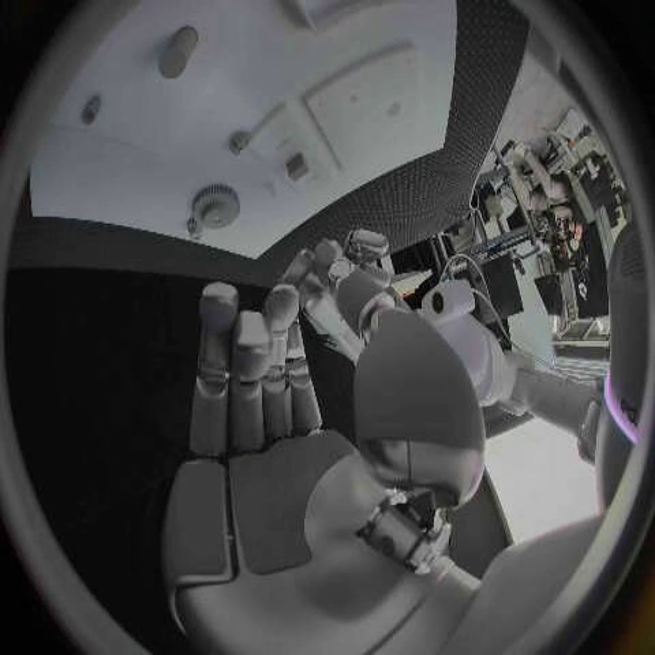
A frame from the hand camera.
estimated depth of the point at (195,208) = 7 inches
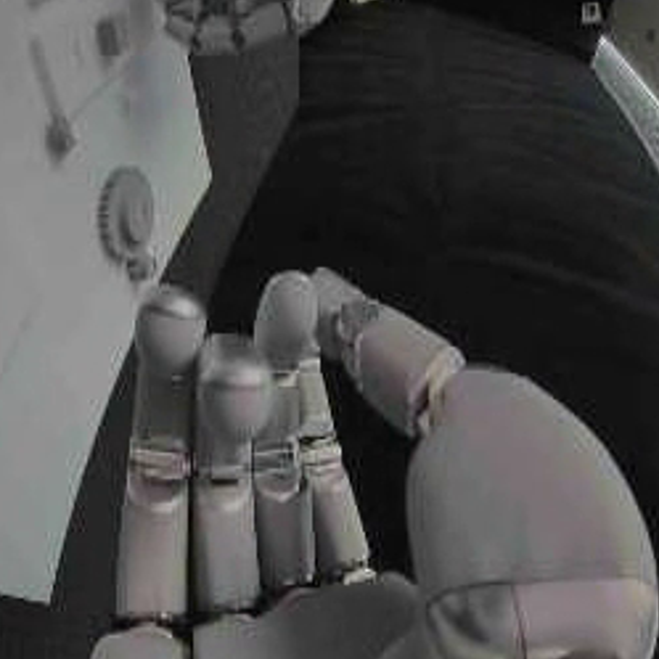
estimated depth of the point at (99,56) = 8 inches
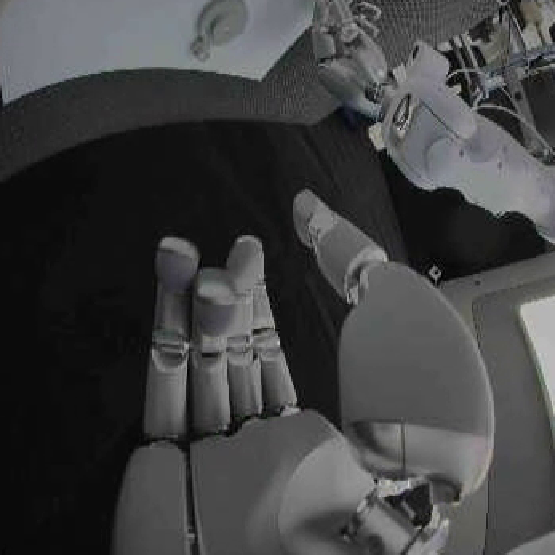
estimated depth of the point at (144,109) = 10 inches
